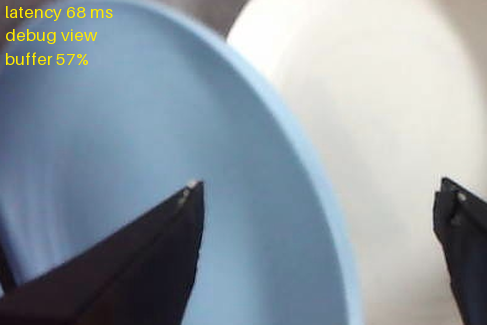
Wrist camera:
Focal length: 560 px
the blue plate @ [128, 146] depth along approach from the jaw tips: 9 centimeters
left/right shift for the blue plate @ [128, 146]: 8 centimeters left
